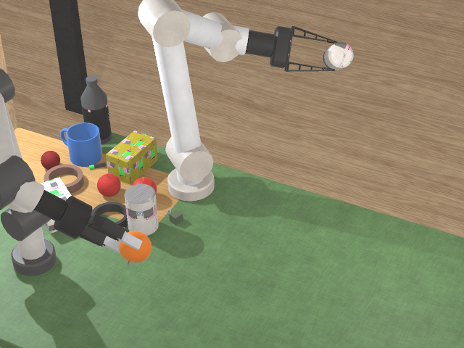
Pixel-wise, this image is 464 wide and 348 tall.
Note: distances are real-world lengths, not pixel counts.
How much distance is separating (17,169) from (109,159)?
2.097 feet

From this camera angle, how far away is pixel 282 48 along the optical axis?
251.1cm

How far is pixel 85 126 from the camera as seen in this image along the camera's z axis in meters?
2.699

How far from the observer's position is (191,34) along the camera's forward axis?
2.338 m

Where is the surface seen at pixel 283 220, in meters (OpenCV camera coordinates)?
(0.127, 0.115, 2.478)

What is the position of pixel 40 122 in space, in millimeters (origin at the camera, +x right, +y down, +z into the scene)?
(-825, -220, 4340)

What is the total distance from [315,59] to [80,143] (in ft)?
7.388

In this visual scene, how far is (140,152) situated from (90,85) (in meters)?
0.233

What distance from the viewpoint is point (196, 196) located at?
253.5 cm

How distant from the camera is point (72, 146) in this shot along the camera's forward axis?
8.686ft

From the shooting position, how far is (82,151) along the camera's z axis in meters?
2.647

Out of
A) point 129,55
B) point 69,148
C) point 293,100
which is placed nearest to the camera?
point 69,148

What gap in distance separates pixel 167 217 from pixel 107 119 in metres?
0.383

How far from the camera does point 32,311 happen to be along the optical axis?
2.252m

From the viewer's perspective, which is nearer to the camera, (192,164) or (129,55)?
(192,164)

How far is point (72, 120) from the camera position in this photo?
14.259 feet

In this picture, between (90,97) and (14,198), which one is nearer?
(14,198)
